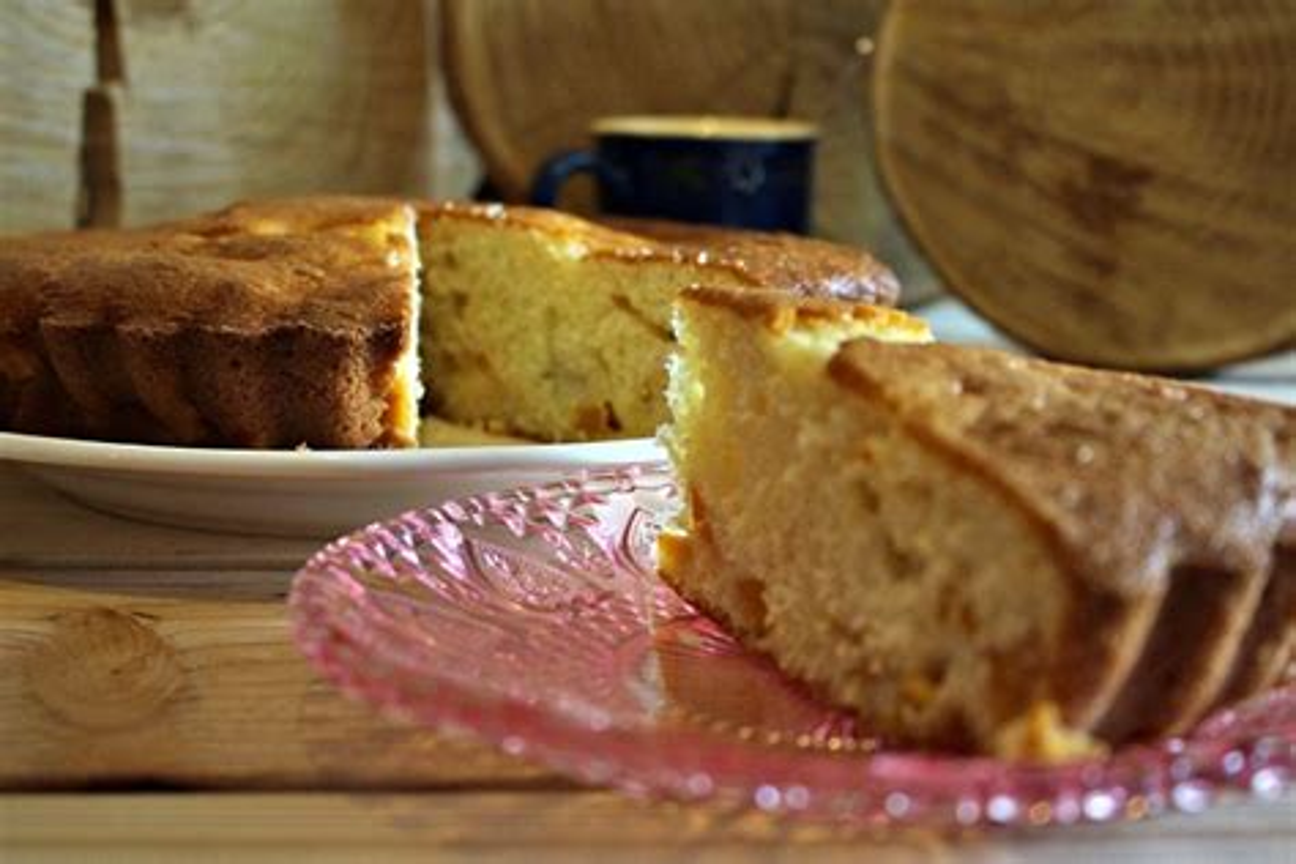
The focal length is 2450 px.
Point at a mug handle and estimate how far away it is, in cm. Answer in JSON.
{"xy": [564, 173], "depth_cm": 91.0}
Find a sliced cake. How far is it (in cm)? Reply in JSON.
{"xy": [589, 310], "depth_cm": 78.3}
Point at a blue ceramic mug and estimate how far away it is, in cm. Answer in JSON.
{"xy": [695, 170], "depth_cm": 88.7}
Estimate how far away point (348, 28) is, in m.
0.960
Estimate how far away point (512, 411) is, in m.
0.807
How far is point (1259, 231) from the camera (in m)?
0.880
